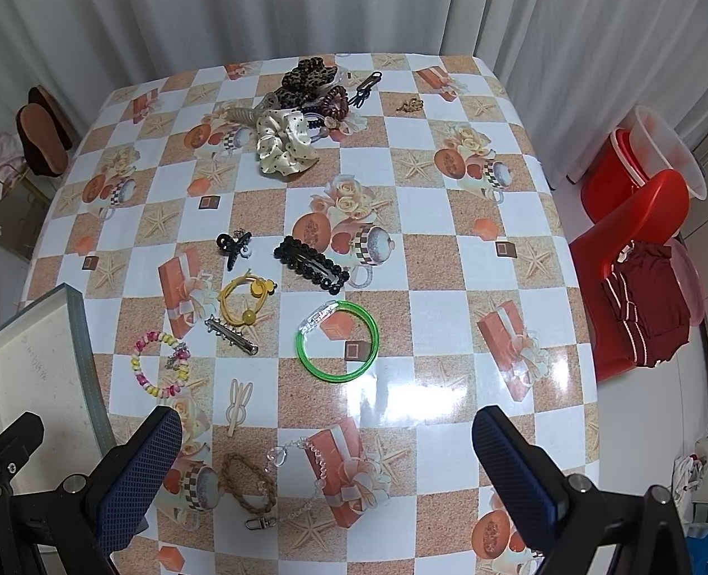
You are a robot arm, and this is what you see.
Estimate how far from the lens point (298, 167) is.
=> 0.385 metres
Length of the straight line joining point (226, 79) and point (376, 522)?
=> 0.668 metres
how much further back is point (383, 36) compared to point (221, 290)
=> 0.286 metres
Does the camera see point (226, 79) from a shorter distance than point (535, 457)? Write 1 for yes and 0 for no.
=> 0
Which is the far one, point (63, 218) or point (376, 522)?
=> point (63, 218)
